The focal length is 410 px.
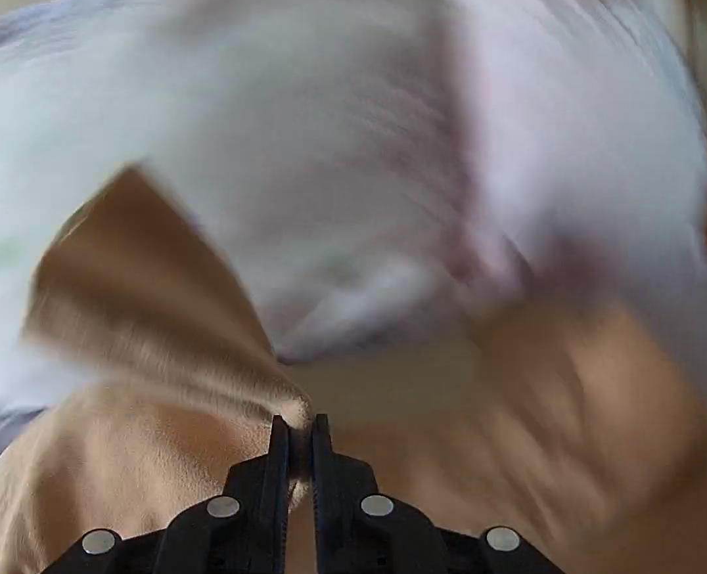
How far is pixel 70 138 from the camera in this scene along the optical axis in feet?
0.676

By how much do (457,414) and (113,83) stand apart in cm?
30.8

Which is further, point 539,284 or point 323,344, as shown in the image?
point 539,284

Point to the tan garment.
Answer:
[146, 307]

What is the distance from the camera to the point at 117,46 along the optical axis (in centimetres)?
20.7

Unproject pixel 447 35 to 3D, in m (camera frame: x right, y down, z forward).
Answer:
(0.087, -0.219, 0.298)

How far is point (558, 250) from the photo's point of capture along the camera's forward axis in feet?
1.268

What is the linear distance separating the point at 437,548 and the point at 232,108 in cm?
25.5

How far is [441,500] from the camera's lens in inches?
7.34

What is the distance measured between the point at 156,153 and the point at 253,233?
8.4 cm

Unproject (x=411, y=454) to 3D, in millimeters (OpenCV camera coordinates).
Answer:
(35, 93, 213)

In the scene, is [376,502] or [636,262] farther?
[636,262]

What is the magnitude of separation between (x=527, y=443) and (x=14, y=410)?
0.381 metres

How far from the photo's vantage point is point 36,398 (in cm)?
25.0

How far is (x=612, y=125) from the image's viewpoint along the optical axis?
328mm

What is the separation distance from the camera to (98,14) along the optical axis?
20.4cm

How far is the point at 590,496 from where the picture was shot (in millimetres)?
176

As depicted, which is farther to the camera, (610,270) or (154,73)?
(610,270)
